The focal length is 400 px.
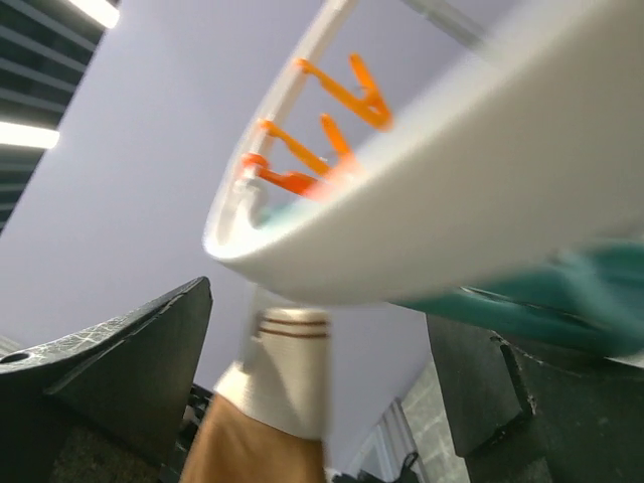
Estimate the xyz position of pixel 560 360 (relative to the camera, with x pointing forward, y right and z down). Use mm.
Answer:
(73, 43, 23)

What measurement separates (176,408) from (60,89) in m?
2.769

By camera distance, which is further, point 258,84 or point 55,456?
point 258,84

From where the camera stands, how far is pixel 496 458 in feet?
0.272

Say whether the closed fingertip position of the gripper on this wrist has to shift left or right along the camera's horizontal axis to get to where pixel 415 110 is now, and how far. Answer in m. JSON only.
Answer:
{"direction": "right", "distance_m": 0.170}

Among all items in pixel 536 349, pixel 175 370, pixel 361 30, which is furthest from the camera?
pixel 361 30

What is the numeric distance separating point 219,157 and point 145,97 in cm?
17.5

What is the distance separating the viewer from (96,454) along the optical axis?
0.253 feet

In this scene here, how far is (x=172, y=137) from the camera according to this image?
29.41 inches

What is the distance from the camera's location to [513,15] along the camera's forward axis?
24.65 inches

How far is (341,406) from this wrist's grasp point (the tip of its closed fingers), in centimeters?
78.8

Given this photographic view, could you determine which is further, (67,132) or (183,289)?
(67,132)

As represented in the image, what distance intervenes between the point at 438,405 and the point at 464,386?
2.242 feet

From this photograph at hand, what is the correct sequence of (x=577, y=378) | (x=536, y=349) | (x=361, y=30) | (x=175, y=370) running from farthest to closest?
1. (x=361, y=30)
2. (x=175, y=370)
3. (x=536, y=349)
4. (x=577, y=378)

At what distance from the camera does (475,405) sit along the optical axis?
0.095 m

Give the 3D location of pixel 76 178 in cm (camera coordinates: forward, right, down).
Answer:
(75.7, -48.8, -11.7)

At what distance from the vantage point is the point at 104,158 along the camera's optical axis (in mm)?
751

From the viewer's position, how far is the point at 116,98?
73.3cm

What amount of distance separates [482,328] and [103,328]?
0.297ft

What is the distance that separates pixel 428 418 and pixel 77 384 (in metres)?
0.746

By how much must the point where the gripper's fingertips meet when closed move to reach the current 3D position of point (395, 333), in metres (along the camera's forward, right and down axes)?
(0.675, 0.144, 0.178)

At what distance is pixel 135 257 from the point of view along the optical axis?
2.570ft

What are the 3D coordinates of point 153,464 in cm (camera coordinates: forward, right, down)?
(10.1, -4.5, 5.8)

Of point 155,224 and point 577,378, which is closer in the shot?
point 577,378

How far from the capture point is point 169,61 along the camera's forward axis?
723mm

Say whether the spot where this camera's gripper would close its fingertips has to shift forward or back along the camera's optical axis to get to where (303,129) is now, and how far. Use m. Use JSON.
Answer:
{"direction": "forward", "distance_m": 0.607}

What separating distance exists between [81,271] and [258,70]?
0.528 metres
